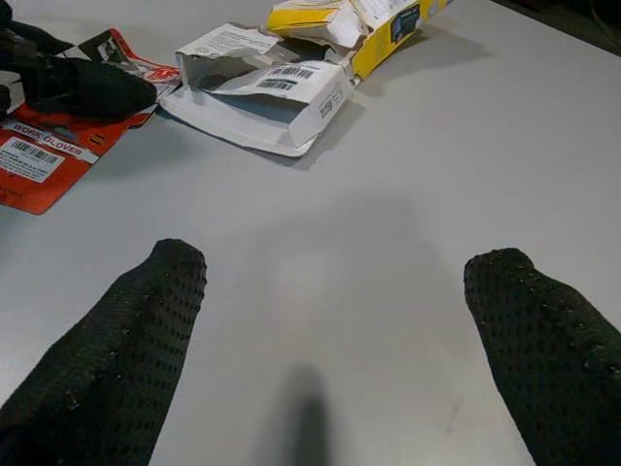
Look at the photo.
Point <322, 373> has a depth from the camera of 0.157 m.
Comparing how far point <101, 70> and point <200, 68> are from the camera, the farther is point <200, 68>.
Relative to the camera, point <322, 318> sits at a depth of 0.173 m.
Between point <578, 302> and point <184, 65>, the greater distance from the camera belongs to point <184, 65>.
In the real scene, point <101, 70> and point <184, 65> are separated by 0.055 m, point to point.
